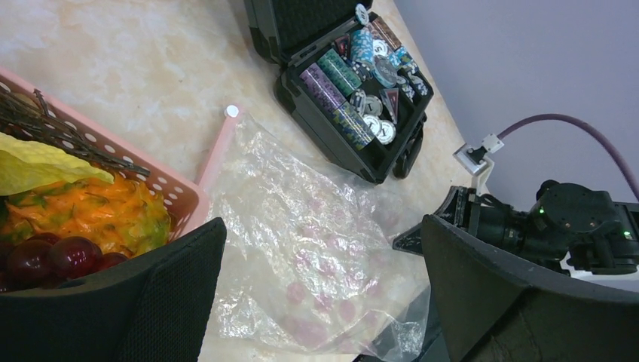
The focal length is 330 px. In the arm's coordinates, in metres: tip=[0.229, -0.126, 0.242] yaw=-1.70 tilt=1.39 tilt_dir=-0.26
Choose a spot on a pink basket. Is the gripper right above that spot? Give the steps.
Pink basket: at (184, 195)
Spot straight below the gripper: (187, 289)
Offset right in the picture ≈ -0.034 m
Offset up in the picture ≈ 0.063 m
Picture right, in the arm's axes = (cos(yaw), sin(yaw)) = (cos(-1.70), sin(-1.70)) = (-0.129, -0.992)
Picture up, in the arm's axes = (-sin(yaw), cos(yaw)) = (0.992, -0.129)
Move = offset right × picture right + offset up × picture up = -0.034 × (-0.129, -0.992) + 0.063 × (0.992, -0.129) = (0.067, 0.026) m
Goal = tip + move = (0.229, -0.126) + (0.067, 0.026) = (0.296, -0.100) m
Length of the move = √(0.067² + 0.026²) = 0.072 m
Lined up (within 0.02 m)? 0.072 ≥ 0.02, so no
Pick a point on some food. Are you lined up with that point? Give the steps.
Food: at (96, 210)
Spot straight below the gripper: (187, 289)
Offset right in the picture ≈ -0.090 m
Offset up in the picture ≈ 0.027 m
Picture right, in the arm's axes = (cos(yaw), sin(yaw)) = (cos(-1.70), sin(-1.70)) = (-0.129, -0.992)
Picture up, in the arm's axes = (-sin(yaw), cos(yaw)) = (0.992, -0.129)
Move = offset right × picture right + offset up × picture up = -0.090 × (-0.129, -0.992) + 0.027 × (0.992, -0.129) = (0.038, 0.086) m
Goal = tip + move = (0.229, -0.126) + (0.038, 0.086) = (0.267, -0.040) m
Length of the move = √(0.038² + 0.086²) = 0.094 m
Lined up (within 0.02 m)? 0.094 ≥ 0.02, so no
